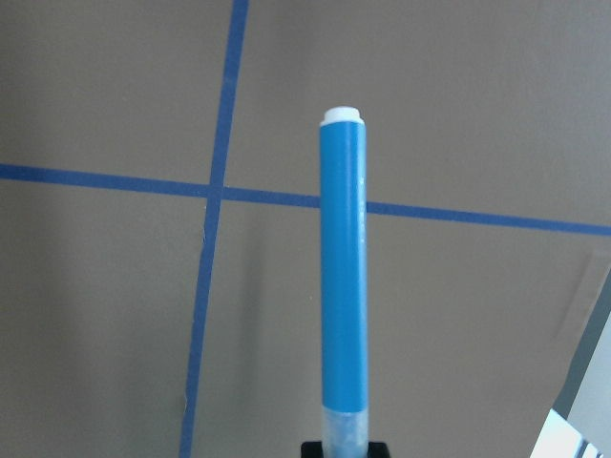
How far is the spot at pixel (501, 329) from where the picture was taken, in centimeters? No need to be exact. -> 44 centimeters.
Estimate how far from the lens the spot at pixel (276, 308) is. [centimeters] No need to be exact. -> 37 centimeters.
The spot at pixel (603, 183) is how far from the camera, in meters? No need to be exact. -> 0.40 meters.
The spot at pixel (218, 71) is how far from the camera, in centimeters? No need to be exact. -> 29 centimeters.
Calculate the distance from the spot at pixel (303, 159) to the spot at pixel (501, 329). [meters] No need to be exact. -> 0.27 meters.
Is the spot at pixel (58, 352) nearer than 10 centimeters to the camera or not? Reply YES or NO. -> NO.
